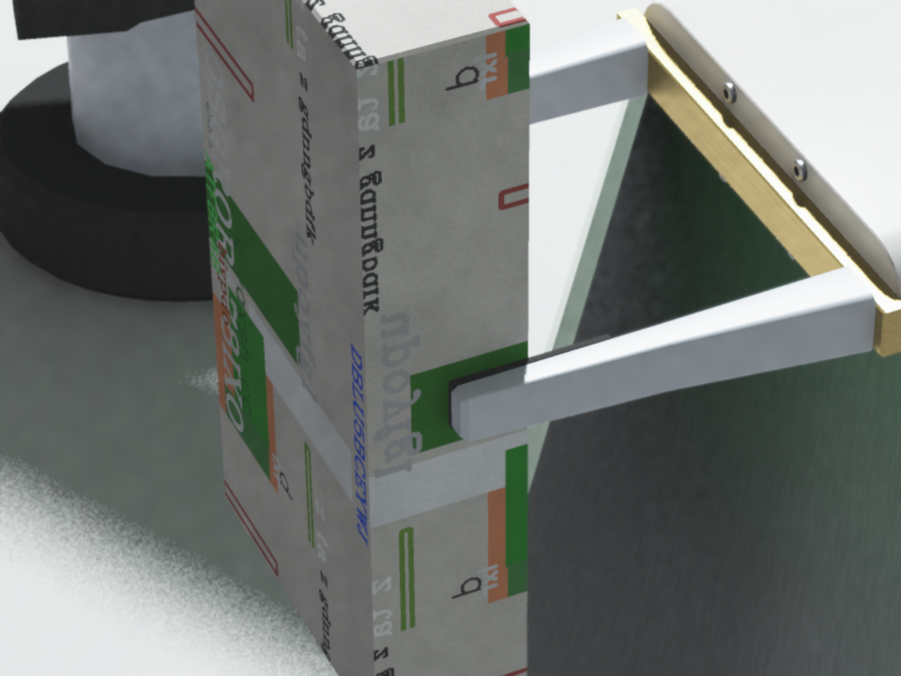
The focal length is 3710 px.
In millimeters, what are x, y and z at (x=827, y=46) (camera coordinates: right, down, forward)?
(89, -69, 871)

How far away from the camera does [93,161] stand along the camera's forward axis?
4.249ft

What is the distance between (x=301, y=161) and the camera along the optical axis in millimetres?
779

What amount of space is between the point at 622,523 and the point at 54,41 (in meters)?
1.02

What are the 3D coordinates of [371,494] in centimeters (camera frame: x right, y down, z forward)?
(-1.7, 3.4, 79.9)

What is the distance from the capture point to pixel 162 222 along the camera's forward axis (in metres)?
1.26

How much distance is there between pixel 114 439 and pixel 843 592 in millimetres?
1190

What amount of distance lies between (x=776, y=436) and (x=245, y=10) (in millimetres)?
1729

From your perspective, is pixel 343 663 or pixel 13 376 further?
pixel 13 376

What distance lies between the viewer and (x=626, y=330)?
8.562 ft

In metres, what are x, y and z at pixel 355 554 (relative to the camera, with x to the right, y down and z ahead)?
(-0.021, 0.048, 0.821)

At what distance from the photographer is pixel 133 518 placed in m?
1.17

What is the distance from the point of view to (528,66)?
74.9cm

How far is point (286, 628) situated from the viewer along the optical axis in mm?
1116

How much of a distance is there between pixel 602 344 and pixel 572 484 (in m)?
1.65

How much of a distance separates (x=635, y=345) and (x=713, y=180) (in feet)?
6.58

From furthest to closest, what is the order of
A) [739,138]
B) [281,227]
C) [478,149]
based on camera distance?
1. [739,138]
2. [281,227]
3. [478,149]

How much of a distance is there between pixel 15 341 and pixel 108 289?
1.56 inches

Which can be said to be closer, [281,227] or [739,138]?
[281,227]

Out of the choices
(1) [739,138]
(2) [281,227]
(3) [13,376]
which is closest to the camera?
(2) [281,227]

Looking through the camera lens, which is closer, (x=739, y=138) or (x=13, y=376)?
(x=739, y=138)

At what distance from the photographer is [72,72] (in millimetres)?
1291

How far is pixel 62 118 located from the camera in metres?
1.32
